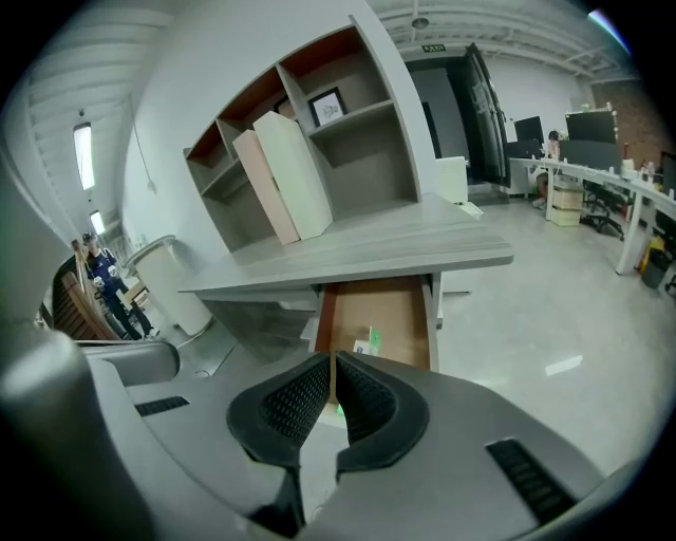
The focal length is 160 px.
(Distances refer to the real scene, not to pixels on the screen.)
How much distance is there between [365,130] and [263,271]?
523 mm

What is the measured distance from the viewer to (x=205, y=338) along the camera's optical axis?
2.983ft

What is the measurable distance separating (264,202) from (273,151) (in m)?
0.132

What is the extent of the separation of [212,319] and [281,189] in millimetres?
1248

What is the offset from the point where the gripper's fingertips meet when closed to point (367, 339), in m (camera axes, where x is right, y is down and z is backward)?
(0.062, 0.075, -0.170)

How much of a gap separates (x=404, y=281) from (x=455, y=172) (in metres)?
0.838

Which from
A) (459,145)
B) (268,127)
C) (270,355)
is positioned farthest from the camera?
(459,145)

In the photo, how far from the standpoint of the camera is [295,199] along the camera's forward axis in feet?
1.198

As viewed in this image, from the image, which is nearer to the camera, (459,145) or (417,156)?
(417,156)

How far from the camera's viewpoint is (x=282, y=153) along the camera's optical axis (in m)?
0.310

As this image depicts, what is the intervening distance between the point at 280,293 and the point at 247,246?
49.0cm

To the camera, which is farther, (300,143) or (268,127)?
(300,143)

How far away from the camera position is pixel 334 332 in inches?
12.07

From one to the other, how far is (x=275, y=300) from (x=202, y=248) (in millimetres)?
1146

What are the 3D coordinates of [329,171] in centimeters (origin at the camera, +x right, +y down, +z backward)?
(-2.7, -33.8, -50.0)

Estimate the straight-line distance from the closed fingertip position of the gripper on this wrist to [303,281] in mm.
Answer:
133

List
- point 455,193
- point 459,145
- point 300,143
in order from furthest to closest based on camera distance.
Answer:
point 459,145 → point 455,193 → point 300,143

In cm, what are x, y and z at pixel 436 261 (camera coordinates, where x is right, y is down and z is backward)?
(10.8, -0.9, -15.6)

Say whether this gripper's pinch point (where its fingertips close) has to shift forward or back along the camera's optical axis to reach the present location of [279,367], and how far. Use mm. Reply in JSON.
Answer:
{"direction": "back", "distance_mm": 25}

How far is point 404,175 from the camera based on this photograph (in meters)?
0.457

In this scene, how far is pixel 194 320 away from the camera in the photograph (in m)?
0.930

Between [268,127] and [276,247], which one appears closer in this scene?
[268,127]

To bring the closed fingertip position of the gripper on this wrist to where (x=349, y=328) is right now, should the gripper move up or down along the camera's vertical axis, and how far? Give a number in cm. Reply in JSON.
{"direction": "down", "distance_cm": 6.2}

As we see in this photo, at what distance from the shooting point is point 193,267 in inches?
48.59

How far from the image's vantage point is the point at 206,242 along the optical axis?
96.4cm

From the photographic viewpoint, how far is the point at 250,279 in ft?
0.983

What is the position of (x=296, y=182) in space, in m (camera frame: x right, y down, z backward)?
(-0.096, -0.207, -0.344)
